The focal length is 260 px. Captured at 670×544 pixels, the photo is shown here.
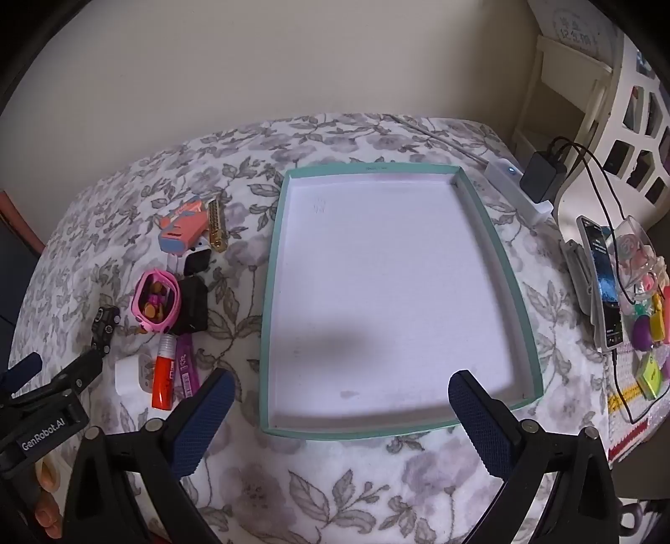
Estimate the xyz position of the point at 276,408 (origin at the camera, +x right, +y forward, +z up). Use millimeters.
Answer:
(-52, 195, -94)

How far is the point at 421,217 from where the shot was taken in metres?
0.279

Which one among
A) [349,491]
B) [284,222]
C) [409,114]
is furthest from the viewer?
[409,114]

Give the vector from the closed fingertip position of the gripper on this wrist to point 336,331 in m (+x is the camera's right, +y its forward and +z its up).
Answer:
(-0.003, 0.095, 0.004)

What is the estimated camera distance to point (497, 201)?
295mm

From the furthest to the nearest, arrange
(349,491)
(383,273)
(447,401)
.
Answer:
1. (383,273)
2. (447,401)
3. (349,491)

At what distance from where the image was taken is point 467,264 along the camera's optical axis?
9.72 inches

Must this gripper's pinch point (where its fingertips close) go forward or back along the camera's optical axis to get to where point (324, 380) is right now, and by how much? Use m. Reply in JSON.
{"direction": "forward", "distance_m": 0.076}

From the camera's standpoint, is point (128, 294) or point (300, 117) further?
point (300, 117)

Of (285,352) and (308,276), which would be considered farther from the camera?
(308,276)

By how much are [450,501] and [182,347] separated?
0.927ft

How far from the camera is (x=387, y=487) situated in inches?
6.31

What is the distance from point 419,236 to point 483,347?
0.134 metres

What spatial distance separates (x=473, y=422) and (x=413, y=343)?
13.6 centimetres

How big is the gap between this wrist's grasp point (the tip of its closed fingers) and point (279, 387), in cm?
10.0

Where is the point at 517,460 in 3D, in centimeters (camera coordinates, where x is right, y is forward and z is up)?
(5.2, 5.0, -4.9)

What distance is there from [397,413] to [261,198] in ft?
0.982

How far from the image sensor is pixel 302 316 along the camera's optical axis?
232 mm

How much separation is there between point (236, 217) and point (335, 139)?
0.707 feet

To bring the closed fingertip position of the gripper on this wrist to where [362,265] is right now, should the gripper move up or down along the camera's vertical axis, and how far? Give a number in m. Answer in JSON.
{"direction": "up", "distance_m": 0.066}

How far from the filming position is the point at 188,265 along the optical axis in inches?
9.58

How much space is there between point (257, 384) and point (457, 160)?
0.412 meters

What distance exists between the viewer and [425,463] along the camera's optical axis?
16.7 cm

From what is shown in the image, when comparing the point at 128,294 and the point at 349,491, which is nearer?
the point at 349,491

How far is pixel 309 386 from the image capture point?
0.668 feet

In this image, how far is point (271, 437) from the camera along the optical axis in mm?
186

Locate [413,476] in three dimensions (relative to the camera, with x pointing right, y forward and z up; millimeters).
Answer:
(59, 163, -145)
